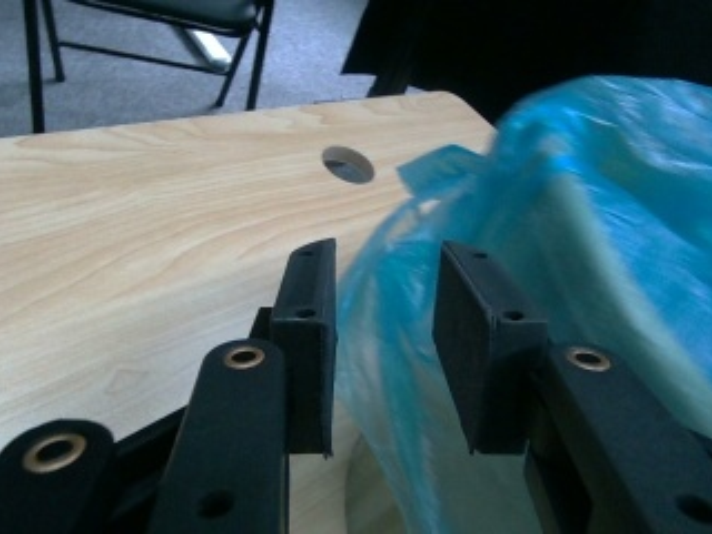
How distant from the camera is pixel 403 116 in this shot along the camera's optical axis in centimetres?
52.5

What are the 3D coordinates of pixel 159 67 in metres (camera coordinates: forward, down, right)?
(1.454, -0.609, -0.602)

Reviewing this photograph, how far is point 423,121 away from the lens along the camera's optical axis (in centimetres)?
53.4

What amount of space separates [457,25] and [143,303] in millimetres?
1447

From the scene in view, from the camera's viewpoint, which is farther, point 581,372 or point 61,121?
point 61,121

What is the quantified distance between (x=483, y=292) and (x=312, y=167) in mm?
339

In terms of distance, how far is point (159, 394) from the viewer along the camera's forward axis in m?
0.24

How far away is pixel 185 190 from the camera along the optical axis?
0.34 metres

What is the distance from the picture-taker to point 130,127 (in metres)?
0.35

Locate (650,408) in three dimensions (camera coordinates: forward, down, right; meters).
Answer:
(0.061, 0.018, 0.037)

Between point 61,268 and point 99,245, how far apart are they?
0.03 meters

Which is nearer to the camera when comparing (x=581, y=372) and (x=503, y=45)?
(x=581, y=372)

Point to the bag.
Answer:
[394, 334]

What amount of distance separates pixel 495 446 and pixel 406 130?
461 mm

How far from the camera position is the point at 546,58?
129.7 cm

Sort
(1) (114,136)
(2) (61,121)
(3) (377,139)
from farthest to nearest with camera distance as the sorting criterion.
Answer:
(2) (61,121) > (3) (377,139) > (1) (114,136)

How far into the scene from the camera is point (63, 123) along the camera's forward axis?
3.813ft

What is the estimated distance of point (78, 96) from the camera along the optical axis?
124.4 centimetres
